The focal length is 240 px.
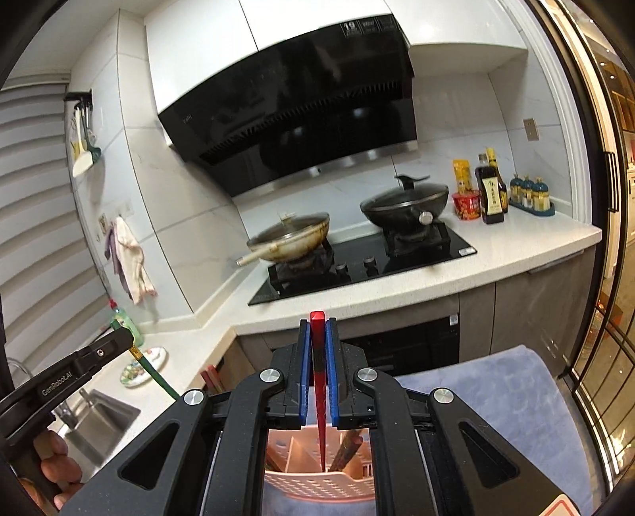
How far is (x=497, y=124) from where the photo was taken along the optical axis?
81.6 cm

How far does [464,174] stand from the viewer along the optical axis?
0.92 metres

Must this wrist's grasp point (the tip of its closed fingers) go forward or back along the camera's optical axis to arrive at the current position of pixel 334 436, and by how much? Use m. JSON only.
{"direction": "forward", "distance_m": 0.112}

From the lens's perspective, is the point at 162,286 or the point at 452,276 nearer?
the point at 452,276

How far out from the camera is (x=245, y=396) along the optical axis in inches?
2.55

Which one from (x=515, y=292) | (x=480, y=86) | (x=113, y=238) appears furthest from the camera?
(x=480, y=86)

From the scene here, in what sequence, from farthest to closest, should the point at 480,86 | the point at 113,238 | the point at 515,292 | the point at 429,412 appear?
1. the point at 480,86
2. the point at 113,238
3. the point at 515,292
4. the point at 429,412

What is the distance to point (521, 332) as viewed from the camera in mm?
599

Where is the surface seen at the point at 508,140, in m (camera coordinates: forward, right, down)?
(0.835, 0.947, -0.632)

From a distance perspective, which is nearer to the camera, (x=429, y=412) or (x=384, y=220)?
(x=429, y=412)

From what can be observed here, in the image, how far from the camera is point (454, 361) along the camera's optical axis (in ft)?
2.22

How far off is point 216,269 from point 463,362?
98.9 centimetres

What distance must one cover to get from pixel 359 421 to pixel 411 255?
0.75m

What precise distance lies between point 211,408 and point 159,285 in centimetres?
85.9

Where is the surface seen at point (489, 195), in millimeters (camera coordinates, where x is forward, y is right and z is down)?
(720, 625, -261)

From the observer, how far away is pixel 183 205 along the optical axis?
31.95 inches

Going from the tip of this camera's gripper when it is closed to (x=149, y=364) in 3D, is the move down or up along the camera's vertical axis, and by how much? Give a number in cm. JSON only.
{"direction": "down", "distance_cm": 5.7}

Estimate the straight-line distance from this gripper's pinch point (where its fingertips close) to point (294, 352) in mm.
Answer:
37

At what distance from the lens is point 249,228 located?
4.066 ft

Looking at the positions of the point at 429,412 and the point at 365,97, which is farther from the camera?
the point at 365,97

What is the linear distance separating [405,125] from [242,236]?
3.033 ft

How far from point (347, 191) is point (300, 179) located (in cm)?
22.3

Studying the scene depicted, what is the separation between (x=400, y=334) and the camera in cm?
66.1

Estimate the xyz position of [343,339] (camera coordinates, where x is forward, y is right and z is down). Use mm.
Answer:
(692, 71, 211)

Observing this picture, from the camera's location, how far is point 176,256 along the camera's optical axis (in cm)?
73.4

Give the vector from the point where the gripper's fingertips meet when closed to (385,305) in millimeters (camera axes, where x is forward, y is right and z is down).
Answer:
(484, 170, 62)

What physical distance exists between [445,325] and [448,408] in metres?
0.67
